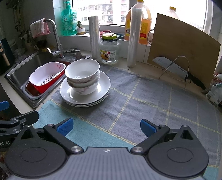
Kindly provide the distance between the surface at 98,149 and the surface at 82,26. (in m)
0.840
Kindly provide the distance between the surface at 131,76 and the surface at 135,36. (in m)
0.185
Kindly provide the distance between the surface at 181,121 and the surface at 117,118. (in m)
0.233
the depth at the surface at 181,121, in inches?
11.7
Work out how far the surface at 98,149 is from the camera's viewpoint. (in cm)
5.5
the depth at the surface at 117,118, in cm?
30.9
